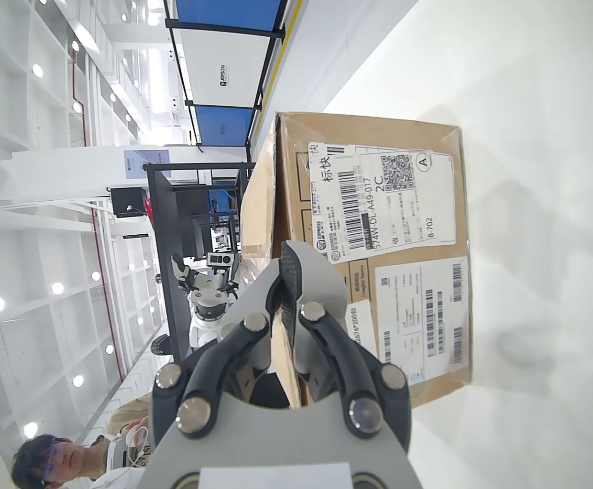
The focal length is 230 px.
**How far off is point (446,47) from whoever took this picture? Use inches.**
7.6

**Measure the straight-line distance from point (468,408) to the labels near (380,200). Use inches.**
8.9

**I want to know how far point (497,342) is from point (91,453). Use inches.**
52.5

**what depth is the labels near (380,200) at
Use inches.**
7.1

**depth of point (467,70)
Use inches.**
7.1

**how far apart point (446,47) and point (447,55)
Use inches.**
0.3

